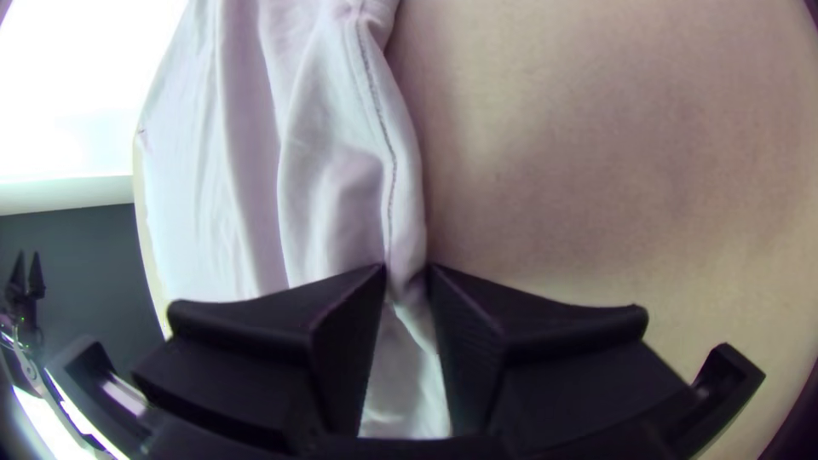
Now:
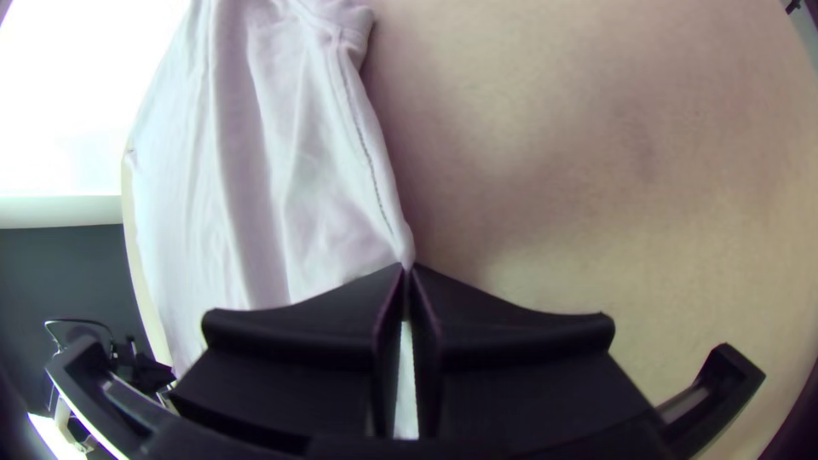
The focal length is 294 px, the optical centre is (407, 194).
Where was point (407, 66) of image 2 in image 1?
[448, 41]
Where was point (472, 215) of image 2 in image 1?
[522, 219]
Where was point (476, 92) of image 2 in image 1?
[531, 77]
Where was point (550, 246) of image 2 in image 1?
[605, 259]
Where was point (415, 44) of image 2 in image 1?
[457, 17]
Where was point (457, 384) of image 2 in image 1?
on the gripper
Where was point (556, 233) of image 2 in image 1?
[613, 245]
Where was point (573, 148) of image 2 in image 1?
[637, 151]
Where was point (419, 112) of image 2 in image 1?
[463, 96]
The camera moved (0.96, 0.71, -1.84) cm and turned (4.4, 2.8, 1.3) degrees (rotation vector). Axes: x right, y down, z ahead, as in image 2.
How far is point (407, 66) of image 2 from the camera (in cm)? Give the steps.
Same point in image 1: (448, 41)
Lens distortion: too large to triangulate
Depth by eye ≈ 12.7 cm
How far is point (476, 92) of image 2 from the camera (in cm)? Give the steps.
Same point in image 1: (531, 77)
Lens distortion: too large to triangulate
Depth by eye ≈ 11.3 cm
